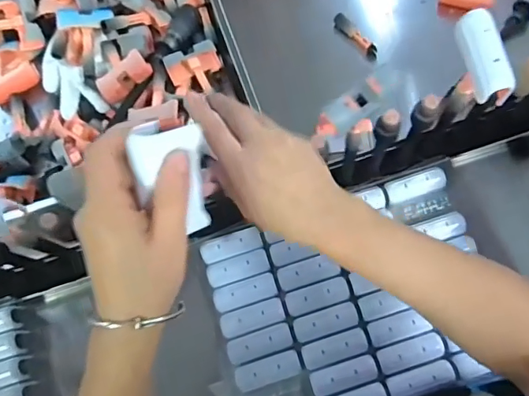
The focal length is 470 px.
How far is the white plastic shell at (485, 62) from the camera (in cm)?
39.9
